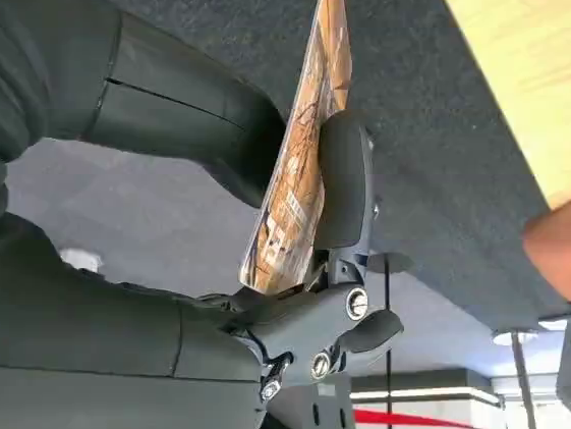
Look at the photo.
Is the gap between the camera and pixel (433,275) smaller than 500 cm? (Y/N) Y
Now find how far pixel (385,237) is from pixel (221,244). approximately 97 cm
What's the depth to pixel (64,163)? approximately 208 cm
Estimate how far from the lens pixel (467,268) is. approximately 237 cm
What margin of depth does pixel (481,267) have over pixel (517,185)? approximately 71 cm
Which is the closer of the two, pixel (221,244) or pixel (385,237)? pixel (385,237)
